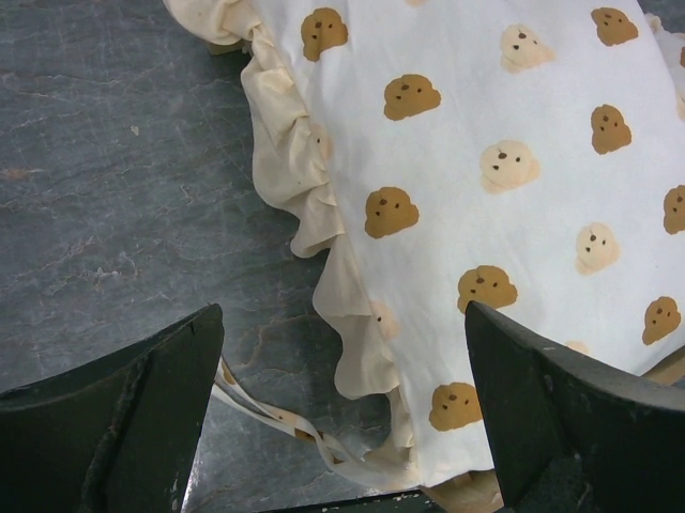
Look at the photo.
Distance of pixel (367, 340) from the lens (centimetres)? Estimated at 32cm.
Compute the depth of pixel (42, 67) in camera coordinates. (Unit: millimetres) About 414mm.
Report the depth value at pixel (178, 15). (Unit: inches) I'd say 14in.
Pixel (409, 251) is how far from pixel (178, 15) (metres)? It comes to 0.28m.
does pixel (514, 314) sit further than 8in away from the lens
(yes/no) yes
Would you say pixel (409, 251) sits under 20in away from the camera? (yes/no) yes
